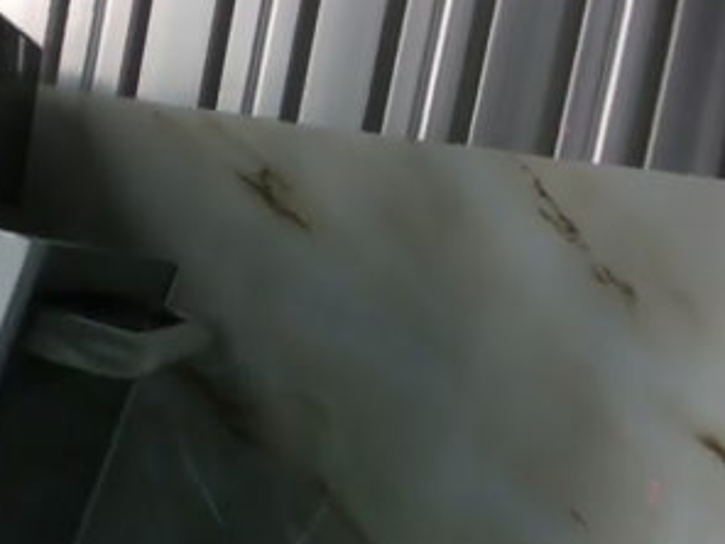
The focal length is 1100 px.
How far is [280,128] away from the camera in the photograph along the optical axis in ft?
1.73

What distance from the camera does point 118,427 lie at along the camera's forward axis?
520 mm

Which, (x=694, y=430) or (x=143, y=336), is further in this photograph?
(x=694, y=430)

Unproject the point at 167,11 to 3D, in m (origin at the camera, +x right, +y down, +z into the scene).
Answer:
(-0.093, -0.125, 0.530)

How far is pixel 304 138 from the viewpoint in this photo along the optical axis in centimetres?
52.6

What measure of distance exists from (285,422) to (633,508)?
16.4 centimetres

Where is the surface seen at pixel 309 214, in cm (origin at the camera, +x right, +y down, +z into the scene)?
(-2.5, -2.7, 52.5)

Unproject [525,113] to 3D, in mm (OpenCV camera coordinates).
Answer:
(74, -72, 529)

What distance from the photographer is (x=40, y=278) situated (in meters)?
0.27

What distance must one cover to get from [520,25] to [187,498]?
271 millimetres

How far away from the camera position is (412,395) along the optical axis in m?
0.52

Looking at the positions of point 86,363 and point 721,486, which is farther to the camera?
point 721,486

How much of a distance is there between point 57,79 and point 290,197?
128mm

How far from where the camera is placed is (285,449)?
0.52 m

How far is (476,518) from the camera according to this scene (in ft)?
1.72

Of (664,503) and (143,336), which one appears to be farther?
(664,503)

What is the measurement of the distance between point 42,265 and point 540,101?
317 millimetres

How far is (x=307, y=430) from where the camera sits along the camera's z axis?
52.3cm

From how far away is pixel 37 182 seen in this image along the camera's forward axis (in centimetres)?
52.5

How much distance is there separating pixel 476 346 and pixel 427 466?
0.199ft

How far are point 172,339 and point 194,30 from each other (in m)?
0.22
